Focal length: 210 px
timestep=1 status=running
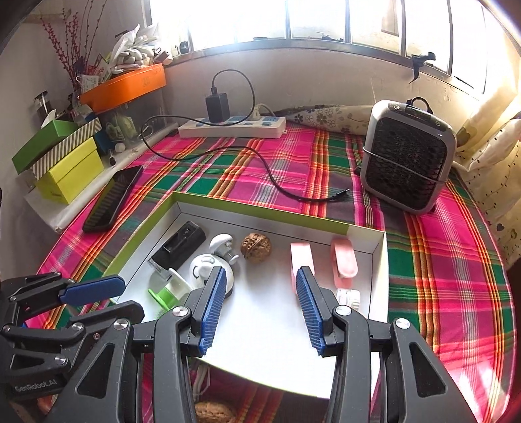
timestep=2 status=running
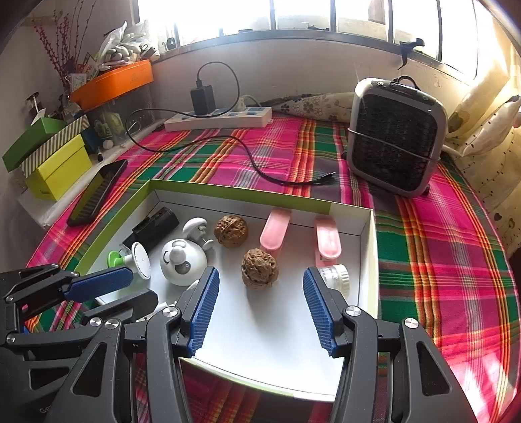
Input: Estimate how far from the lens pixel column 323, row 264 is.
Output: approximately 5.7 inches
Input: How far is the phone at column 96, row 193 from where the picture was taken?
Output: approximately 10.4 inches
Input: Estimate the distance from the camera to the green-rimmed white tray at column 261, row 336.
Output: approximately 4.9 inches
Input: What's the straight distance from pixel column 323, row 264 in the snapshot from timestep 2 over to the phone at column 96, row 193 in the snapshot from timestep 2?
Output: approximately 13.8 inches
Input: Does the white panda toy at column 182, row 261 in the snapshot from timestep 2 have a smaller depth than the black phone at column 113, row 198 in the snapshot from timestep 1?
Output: yes
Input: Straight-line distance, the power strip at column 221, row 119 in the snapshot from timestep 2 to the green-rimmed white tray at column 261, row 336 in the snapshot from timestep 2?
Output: approximately 15.9 inches
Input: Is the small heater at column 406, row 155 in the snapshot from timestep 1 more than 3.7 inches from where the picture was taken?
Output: yes
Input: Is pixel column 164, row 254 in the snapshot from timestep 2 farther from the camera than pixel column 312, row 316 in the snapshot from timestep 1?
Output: yes
